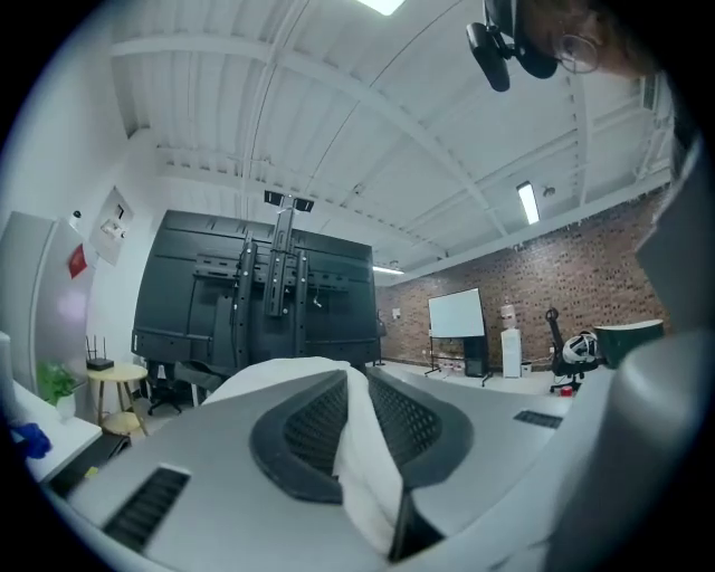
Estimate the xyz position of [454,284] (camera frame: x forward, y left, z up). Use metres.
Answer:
(3.894, -2.422, -0.024)

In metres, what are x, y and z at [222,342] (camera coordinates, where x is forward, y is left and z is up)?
(0.537, 0.533, -0.234)

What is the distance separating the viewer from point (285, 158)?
1612 millimetres

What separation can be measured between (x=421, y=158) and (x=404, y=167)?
0.236 m

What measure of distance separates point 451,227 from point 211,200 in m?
4.362

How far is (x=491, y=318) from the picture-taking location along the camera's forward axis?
2.977 metres

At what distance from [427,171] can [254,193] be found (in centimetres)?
227.8

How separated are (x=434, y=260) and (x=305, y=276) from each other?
4.746 metres

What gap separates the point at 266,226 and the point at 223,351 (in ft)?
2.085

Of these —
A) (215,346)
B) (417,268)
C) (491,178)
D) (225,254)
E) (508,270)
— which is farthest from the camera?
(417,268)

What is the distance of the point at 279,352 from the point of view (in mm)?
616

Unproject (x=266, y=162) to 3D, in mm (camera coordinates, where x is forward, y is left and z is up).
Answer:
(1596, 1091, 1443)

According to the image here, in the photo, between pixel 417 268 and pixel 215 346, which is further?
pixel 417 268

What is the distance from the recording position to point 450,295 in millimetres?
3399

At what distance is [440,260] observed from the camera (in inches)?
169.51

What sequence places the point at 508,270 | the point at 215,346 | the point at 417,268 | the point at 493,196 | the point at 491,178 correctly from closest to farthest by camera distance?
the point at 215,346, the point at 491,178, the point at 493,196, the point at 508,270, the point at 417,268

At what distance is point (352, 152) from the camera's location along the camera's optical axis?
1633mm

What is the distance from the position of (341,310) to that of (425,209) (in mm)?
2610

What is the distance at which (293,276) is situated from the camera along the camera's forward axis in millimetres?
689

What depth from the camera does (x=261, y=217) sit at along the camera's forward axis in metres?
2.587

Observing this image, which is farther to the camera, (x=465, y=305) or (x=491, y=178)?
(x=465, y=305)

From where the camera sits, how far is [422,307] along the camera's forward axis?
460.7 cm

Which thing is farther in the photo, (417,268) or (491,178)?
(417,268)
